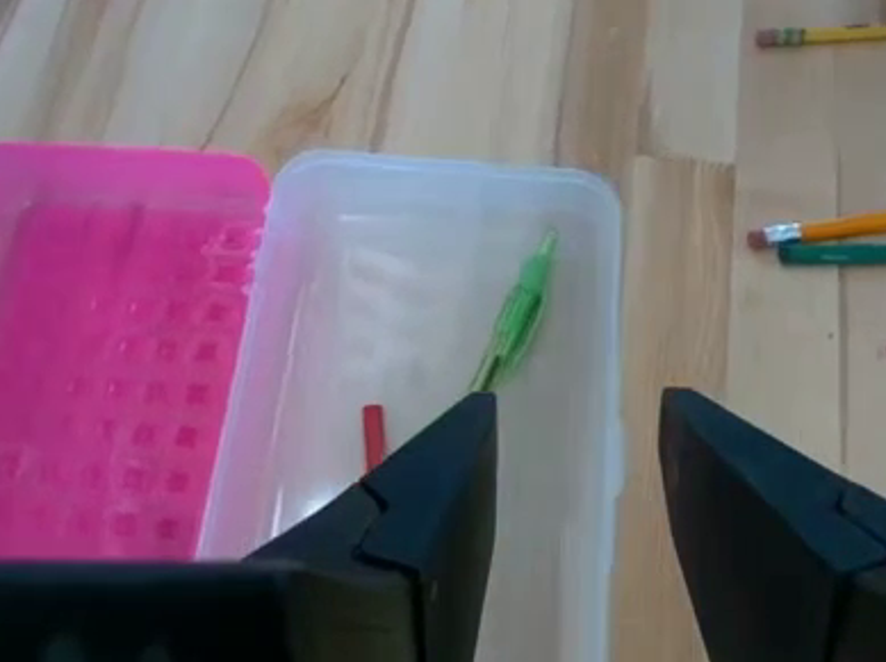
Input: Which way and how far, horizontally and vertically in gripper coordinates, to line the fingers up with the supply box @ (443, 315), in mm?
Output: Left by 40 mm; down by 52 mm.
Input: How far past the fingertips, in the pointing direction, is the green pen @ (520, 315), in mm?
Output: 172 mm.
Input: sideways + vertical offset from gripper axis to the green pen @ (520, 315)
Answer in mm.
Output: Left by 9 mm; down by 49 mm.
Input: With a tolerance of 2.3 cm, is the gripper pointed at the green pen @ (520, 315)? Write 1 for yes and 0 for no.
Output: 0
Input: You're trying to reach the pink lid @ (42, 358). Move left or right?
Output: Left.
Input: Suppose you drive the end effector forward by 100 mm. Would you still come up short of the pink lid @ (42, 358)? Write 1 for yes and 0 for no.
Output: 1
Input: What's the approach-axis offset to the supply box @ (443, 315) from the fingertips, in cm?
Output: 17.9 cm.
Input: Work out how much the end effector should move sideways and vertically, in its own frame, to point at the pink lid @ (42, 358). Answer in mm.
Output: Left by 201 mm; down by 68 mm.
